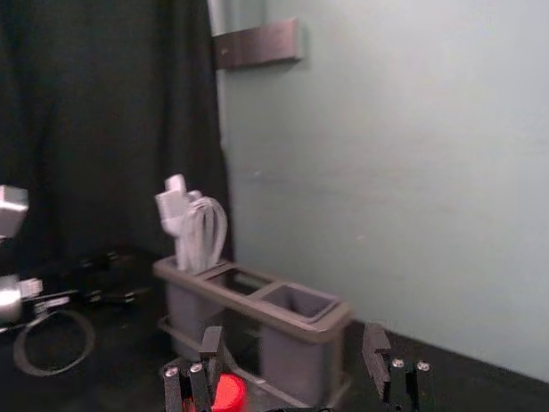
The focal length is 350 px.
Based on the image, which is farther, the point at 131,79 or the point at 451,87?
the point at 131,79

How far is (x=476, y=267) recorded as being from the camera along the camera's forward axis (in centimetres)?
74.8

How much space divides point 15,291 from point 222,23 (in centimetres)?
83.2

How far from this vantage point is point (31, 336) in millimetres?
527

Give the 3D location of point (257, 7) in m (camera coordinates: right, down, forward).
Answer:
(-0.046, -0.521, 0.915)

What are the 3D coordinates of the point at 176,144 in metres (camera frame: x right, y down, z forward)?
(-0.277, -0.175, 0.984)

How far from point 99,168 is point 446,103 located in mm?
820

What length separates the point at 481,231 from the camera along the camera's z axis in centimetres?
72.8

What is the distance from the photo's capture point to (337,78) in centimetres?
83.4

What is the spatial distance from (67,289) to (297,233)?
25.20 inches

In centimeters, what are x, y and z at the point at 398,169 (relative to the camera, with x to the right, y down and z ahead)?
(28.2, -8.2, 79.9)

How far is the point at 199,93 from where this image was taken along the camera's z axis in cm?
97.8

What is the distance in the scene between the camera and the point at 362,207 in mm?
870

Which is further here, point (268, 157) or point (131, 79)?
point (268, 157)

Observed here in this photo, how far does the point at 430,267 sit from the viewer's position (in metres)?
0.804

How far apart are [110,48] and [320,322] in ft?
2.758

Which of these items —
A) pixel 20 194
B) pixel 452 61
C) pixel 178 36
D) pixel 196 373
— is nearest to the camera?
pixel 196 373

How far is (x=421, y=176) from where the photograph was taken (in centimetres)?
77.4

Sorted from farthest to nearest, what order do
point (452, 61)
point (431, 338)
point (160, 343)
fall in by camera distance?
point (431, 338) → point (452, 61) → point (160, 343)

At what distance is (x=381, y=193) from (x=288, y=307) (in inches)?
21.59

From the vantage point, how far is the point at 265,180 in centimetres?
102.8

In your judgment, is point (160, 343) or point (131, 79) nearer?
point (160, 343)

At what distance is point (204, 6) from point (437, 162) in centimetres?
70.7
